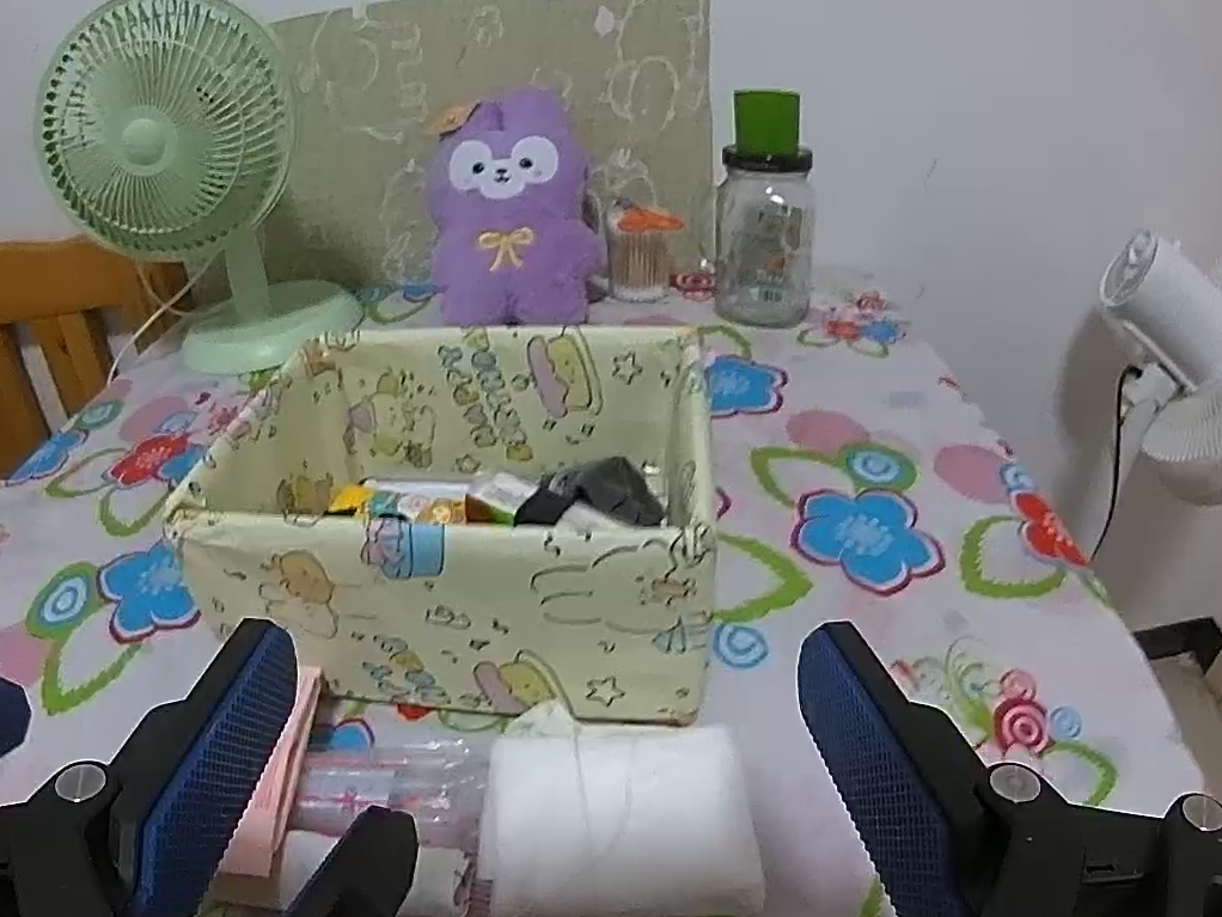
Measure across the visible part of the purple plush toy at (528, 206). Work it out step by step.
Real span ≈ 12.7 cm
Endpoints: (430, 212), (582, 203)
Apparent span = √((582 - 430)² + (212 - 203)²) = 152 px
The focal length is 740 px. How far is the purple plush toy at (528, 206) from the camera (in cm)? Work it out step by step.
Distance from the camera = focal length × real span / apparent span = 740 × 12.7 / 152 = 61.8 cm
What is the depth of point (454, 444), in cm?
37.7
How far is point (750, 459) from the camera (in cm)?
41.5
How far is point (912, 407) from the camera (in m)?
0.45
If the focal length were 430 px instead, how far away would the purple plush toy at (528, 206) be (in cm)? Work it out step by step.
Distance from the camera = focal length × real span / apparent span = 430 × 12.7 / 152 = 35.9 cm
